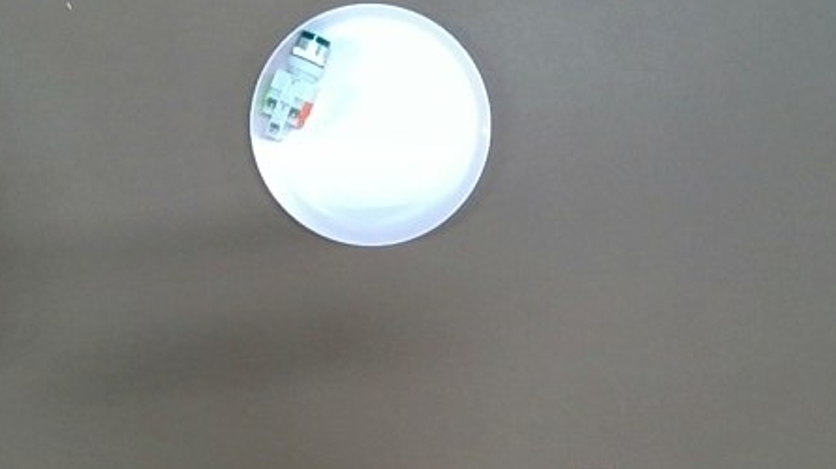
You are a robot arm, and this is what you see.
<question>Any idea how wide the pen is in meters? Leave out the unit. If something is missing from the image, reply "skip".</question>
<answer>skip</answer>
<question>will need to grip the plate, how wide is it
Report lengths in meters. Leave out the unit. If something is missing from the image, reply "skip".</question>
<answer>0.186</answer>
